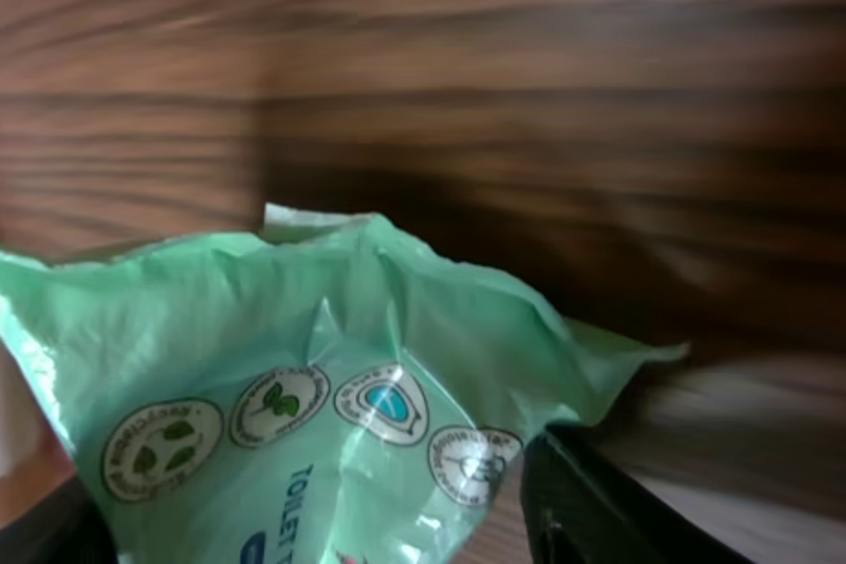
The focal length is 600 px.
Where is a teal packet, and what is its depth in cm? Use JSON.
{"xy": [298, 379], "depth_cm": 7.4}
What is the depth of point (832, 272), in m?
0.062
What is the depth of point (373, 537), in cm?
8.3
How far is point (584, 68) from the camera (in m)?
0.066
